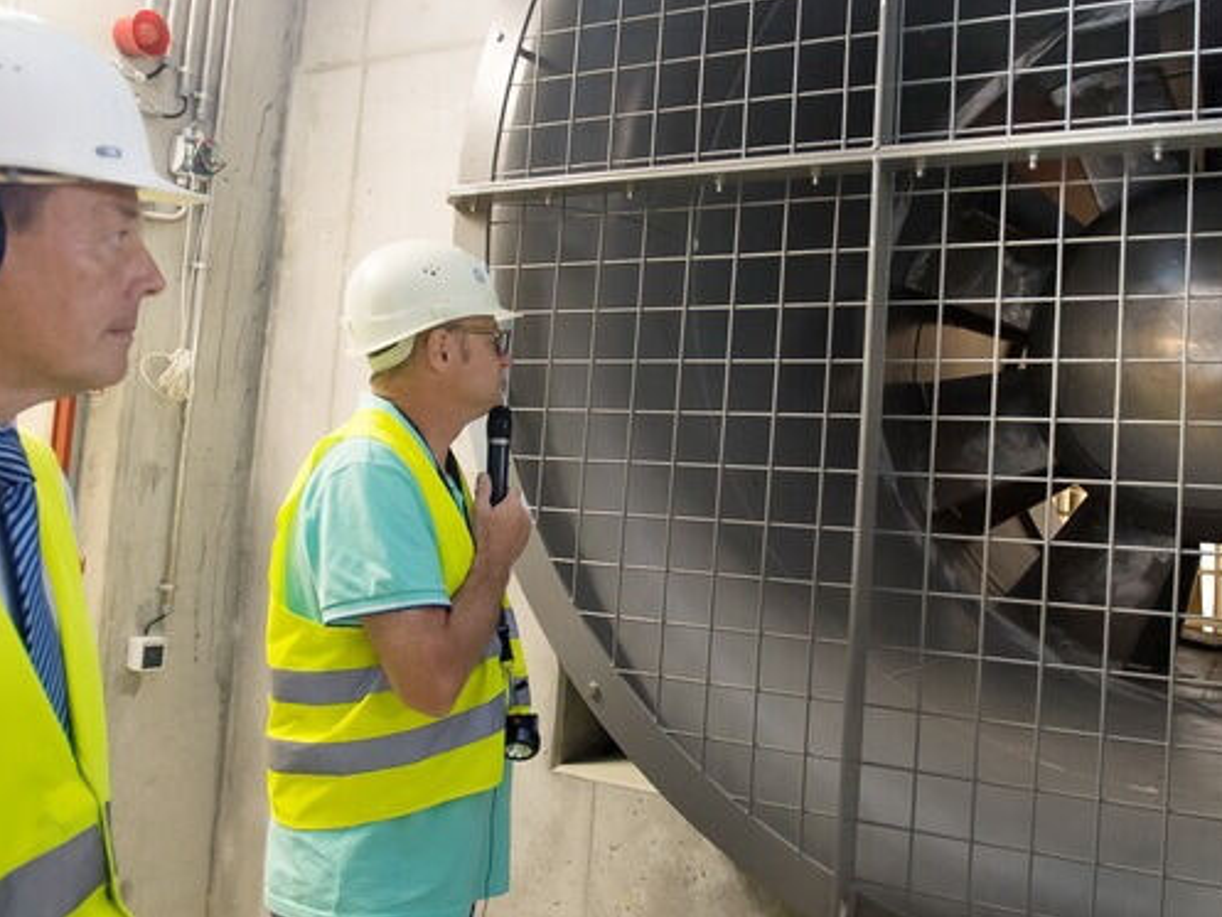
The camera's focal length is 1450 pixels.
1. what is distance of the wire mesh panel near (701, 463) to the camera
1.94 m
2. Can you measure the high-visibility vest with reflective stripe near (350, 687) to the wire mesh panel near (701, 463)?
0.55 m
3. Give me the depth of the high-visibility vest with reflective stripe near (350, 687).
1.90 m
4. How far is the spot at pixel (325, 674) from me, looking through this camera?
1.91 m
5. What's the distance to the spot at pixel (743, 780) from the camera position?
1.94 m
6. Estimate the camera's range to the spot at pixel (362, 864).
1.87 m
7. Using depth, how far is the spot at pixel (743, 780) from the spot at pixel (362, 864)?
0.51 m
